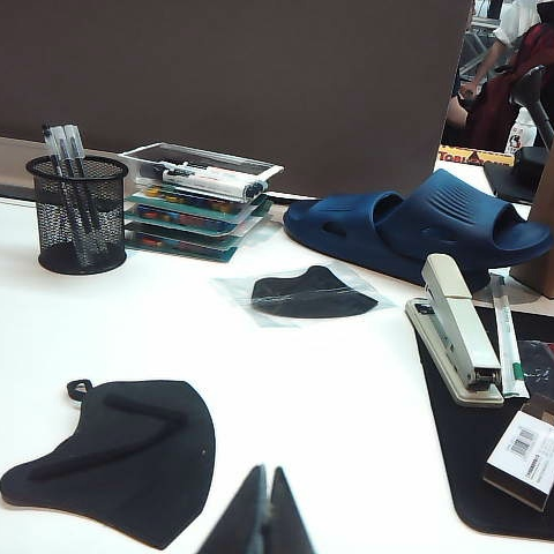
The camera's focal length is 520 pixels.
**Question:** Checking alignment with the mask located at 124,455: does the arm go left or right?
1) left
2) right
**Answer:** 1

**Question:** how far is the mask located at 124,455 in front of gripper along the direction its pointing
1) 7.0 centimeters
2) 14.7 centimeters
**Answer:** 2

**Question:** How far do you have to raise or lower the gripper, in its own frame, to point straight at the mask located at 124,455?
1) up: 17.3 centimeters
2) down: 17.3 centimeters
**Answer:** 2

